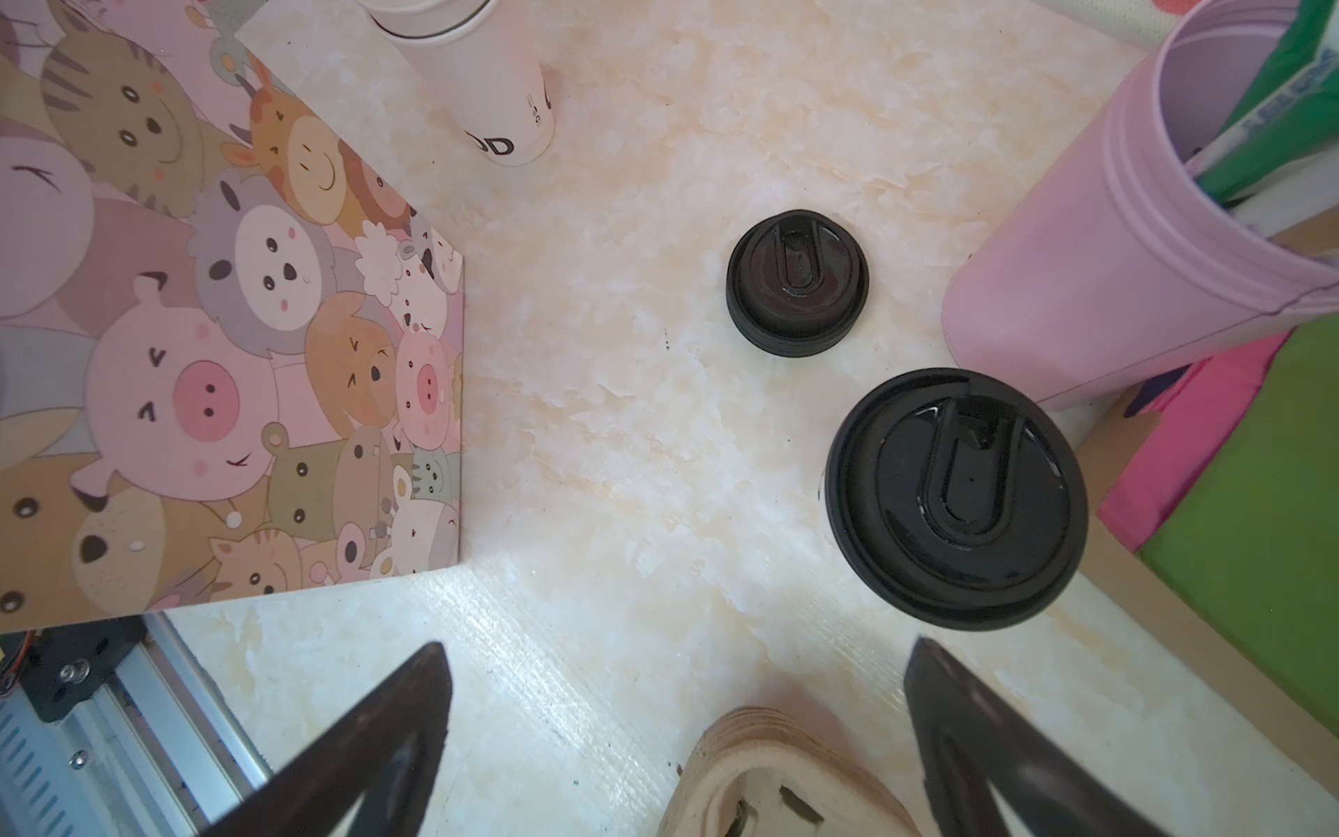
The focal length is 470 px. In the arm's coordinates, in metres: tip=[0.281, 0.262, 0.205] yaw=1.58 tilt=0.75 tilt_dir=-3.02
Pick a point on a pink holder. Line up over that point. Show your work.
Pink holder: at (1086, 277)
Going straight down, the gripper lands at: (708, 590)
Offset right in the image ≈ 0.163 m
Offset up in the image ≈ 0.125 m
Image right, in the arm's axes = (cos(yaw), sin(yaw)) = (cos(1.58), sin(1.58)) = (-0.009, 1.000)
Image up, in the arm's axes = (-sin(yaw), cos(yaw)) = (-1.000, -0.009)
Move = offset right × image right + offset up × image up = 0.163 × (-0.009, 1.000) + 0.125 × (-1.000, -0.009) = (-0.126, 0.162) m
Target = tip + move = (0.281, 0.262) + (-0.126, 0.162) = (0.155, 0.424) m
Distance to move = √((-0.126)² + 0.162²) = 0.205 m
Lined up already (within 0.02 m)? 0.205 ≥ 0.02, so no
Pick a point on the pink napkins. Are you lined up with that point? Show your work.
Pink napkins: at (1187, 427)
Going straight down, the gripper lands at: (708, 590)
Offset right in the image ≈ 0.244 m
Offset up in the image ≈ 0.079 m
Image right, in the arm's axes = (cos(yaw), sin(yaw)) = (cos(1.58), sin(1.58)) = (-0.009, 1.000)
Image up, in the arm's axes = (-sin(yaw), cos(yaw)) = (-1.000, -0.009)
Move = offset right × image right + offset up × image up = 0.244 × (-0.009, 1.000) + 0.079 × (-1.000, -0.009) = (-0.081, 0.243) m
Target = tip + move = (0.281, 0.262) + (-0.081, 0.243) = (0.200, 0.505) m
Distance to move = √((-0.081)² + 0.243²) = 0.256 m
Lined up (within 0.02 m)? 0.256 ≥ 0.02, so no
